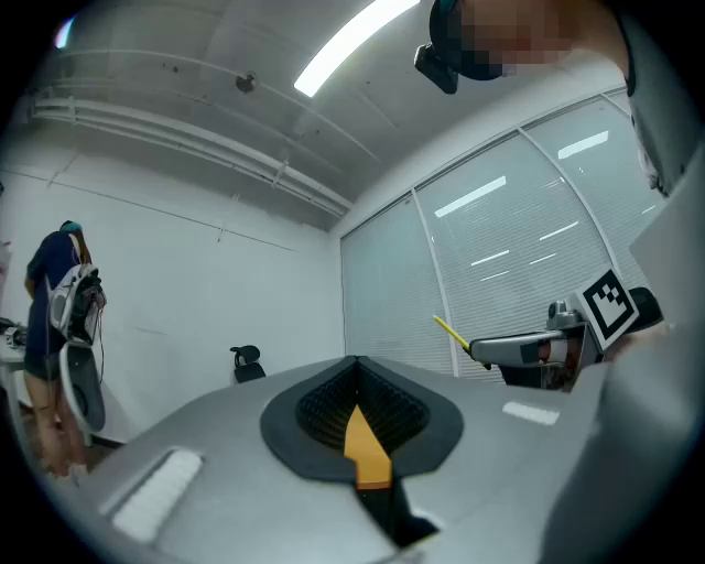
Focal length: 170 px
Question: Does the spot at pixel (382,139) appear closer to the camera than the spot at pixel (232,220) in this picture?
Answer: no

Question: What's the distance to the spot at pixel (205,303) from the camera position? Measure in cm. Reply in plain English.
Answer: Along the camera's viewing axis, the spot at pixel (205,303) is 110 cm out.

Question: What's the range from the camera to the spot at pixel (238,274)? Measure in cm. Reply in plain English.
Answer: The depth of the spot at pixel (238,274) is 136 cm.

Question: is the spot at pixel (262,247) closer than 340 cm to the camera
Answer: yes

